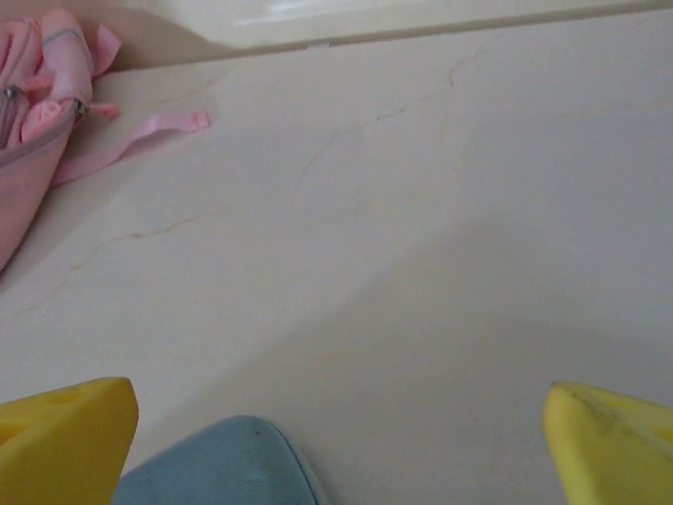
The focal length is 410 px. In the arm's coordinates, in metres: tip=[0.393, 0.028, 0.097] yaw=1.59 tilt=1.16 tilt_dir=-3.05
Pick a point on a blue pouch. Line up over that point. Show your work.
Blue pouch: at (222, 467)
Spot straight below the gripper: (375, 477)
Offset right in the image ≈ -0.046 m
Offset up in the image ≈ -0.003 m
Image right, in the arm's axes = (cos(yaw), sin(yaw)) = (cos(1.59), sin(1.59)) = (-0.019, 1.000)
Image up, in the arm's axes = (-sin(yaw), cos(yaw)) = (-1.000, -0.019)
Move = offset right * image right + offset up * image up = -0.046 * (-0.019, 1.000) + (-0.003) * (-1.000, -0.019) = (0.004, -0.046) m
Goal = tip + move = (0.393, 0.028) + (0.004, -0.046) = (0.397, -0.018) m
Length of the move = sqrt(0.004^2 + (-0.046)^2) = 0.046 m
Already lined up (within 0.02 m)? 0.046 >= 0.02, so no
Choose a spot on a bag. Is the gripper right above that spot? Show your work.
Bag: at (32, 138)
Spot straight below the gripper: (375, 477)
Offset right in the image ≈ -0.234 m
Offset up in the image ≈ 0.216 m
Image right, in the arm's axes = (cos(yaw), sin(yaw)) = (cos(1.59), sin(1.59)) = (-0.019, 1.000)
Image up, in the arm's axes = (-sin(yaw), cos(yaw)) = (-1.000, -0.019)
Move = offset right * image right + offset up * image up = -0.234 * (-0.019, 1.000) + 0.216 * (-1.000, -0.019) = (-0.212, -0.238) m
Goal = tip + move = (0.393, 0.028) + (-0.212, -0.238) = (0.181, -0.210) m
Length of the move = sqrt((-0.212)^2 + (-0.238)^2) = 0.319 m
Lined up (within 0.02 m)? 0.319 >= 0.02, so no
